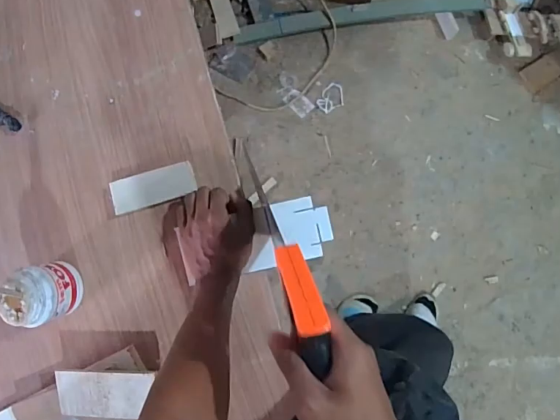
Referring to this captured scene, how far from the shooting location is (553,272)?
138.6cm

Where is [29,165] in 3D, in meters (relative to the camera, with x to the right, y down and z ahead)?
(-0.382, -0.082, 0.619)

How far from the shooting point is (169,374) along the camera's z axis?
0.360m

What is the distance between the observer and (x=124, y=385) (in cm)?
54.2

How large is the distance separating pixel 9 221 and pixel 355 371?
58.3 cm

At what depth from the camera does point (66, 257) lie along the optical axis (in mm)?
610

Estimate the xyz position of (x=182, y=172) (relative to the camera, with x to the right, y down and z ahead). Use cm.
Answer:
(-13.0, -5.2, 59.8)

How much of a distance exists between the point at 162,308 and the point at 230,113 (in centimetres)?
88.3

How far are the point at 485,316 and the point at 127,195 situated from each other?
1220mm

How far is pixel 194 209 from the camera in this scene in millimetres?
562

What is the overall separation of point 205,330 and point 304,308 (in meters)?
0.148

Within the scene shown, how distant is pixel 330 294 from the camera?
1.365 metres

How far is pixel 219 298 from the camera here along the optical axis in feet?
1.650

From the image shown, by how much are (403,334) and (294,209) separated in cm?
39.9

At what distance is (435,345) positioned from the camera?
0.790 m

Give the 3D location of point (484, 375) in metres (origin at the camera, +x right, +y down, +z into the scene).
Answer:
(0.704, 0.534, 1.338)

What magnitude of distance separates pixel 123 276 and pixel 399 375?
404mm

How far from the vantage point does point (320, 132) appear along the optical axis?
1.376 meters
